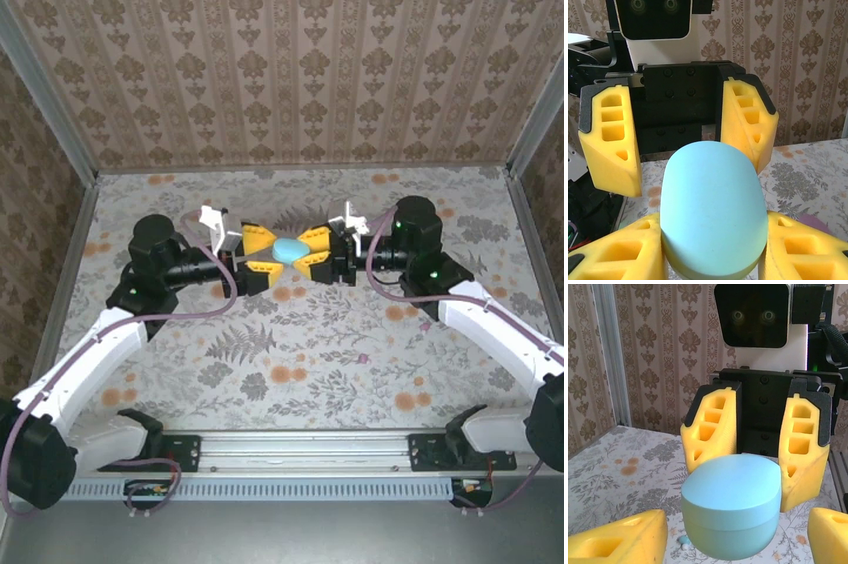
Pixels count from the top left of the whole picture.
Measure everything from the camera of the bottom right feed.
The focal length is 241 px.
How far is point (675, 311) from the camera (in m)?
0.684
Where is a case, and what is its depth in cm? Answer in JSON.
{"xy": [732, 506], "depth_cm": 7.8}
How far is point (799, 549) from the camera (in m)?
0.454
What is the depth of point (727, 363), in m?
0.720
